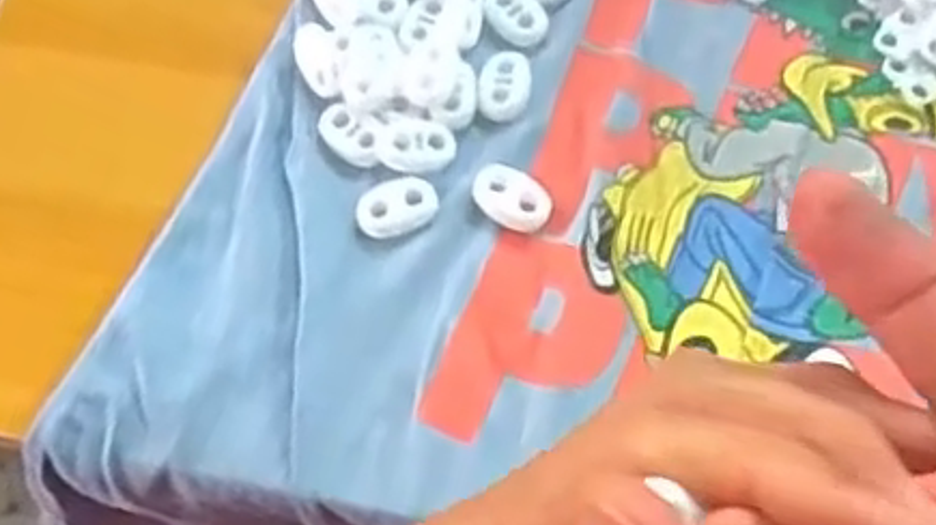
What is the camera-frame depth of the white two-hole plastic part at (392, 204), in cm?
35.4
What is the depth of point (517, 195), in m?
0.352
